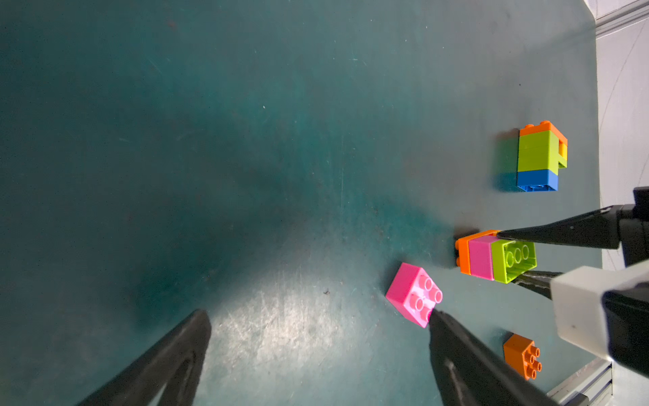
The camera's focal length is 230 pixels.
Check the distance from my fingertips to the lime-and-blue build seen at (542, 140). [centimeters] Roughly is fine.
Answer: Approximately 35 cm.
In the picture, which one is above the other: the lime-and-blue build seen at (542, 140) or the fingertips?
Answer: In the picture, the lime-and-blue build seen at (542, 140) is above the fingertips.
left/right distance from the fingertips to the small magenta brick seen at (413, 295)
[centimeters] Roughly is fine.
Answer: It comes to 7 cm right.
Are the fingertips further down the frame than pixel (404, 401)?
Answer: No.
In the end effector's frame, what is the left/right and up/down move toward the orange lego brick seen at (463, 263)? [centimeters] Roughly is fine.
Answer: Shift 14 cm right and 6 cm down.
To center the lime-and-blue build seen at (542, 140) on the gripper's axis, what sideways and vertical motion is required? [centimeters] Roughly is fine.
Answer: Move 27 cm right and 2 cm up.
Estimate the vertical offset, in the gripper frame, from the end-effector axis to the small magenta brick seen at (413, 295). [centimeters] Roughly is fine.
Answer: The gripper should go 5 cm down.
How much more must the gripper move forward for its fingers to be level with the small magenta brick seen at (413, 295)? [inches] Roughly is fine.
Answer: Roughly 2 in ahead of the tips.
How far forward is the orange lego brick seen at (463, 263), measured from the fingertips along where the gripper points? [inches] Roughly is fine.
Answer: That'd be 4 in.
